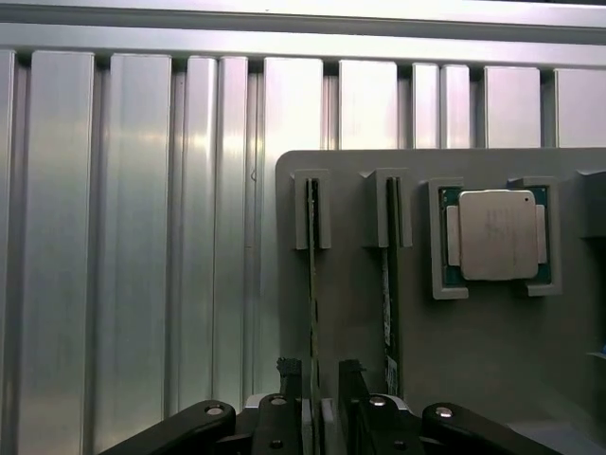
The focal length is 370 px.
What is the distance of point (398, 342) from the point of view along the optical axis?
0.536 feet

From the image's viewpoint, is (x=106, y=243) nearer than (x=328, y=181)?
No

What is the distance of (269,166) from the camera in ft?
0.632

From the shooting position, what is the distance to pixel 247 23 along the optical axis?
0.198 meters

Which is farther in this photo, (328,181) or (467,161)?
(467,161)

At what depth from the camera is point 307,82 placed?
197 mm

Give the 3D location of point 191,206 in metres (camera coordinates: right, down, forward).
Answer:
(-0.057, -0.013, 0.192)

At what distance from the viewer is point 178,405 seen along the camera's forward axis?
18.8 centimetres

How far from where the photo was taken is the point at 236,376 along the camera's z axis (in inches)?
7.46

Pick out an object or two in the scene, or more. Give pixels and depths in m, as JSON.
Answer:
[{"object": "ram", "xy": [313, 274], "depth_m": 0.165}, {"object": "silver processor", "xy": [496, 235], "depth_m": 0.176}, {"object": "grey holder", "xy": [472, 361], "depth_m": 0.187}]

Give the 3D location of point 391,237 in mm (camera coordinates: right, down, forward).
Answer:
(39, 2, 164)

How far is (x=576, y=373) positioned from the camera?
0.624 ft

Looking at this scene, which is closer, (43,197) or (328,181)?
(328,181)

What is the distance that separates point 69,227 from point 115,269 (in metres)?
0.032

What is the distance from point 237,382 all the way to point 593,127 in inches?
9.26

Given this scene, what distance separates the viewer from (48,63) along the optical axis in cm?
19.0

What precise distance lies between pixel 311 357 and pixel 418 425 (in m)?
0.088

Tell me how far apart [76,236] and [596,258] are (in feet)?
0.881
